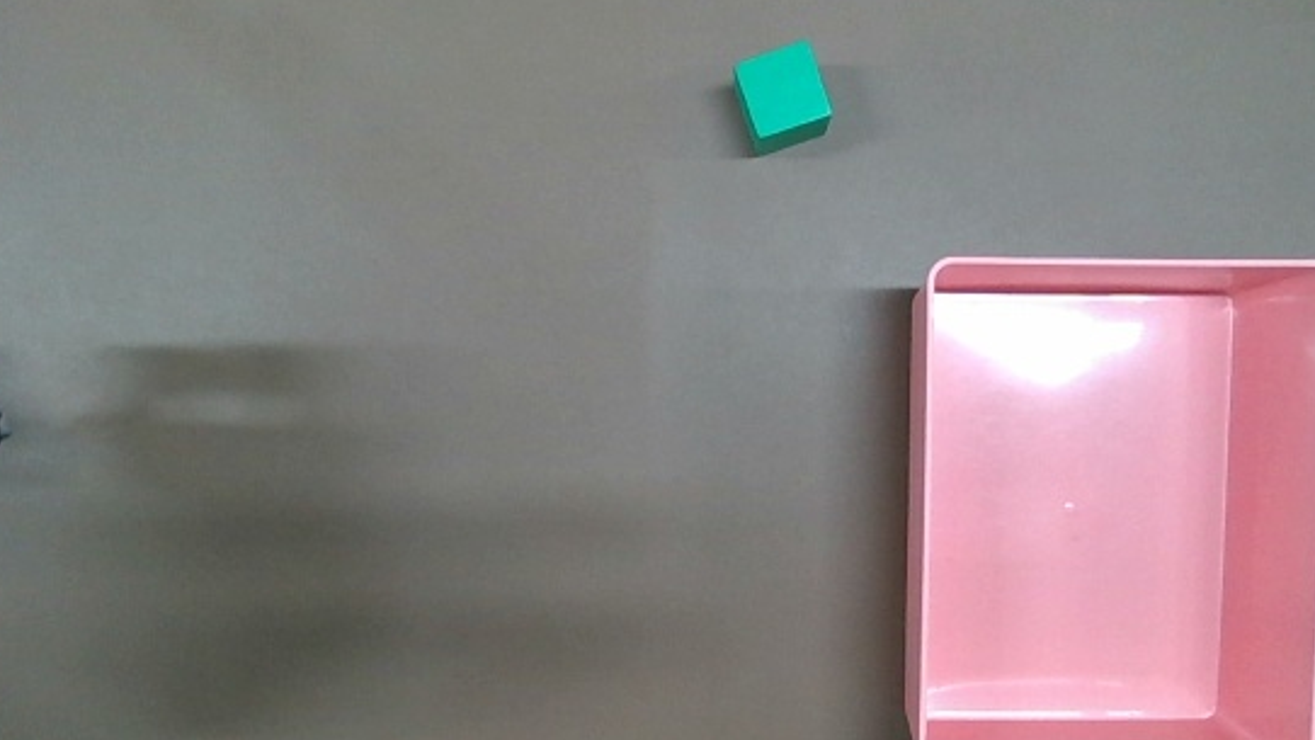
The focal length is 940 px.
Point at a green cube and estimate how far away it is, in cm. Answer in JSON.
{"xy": [780, 88], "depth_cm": 58.7}
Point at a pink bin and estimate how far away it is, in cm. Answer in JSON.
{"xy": [1124, 416], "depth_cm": 64.6}
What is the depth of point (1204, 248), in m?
0.639
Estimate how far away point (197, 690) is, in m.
0.661
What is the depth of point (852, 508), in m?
0.653
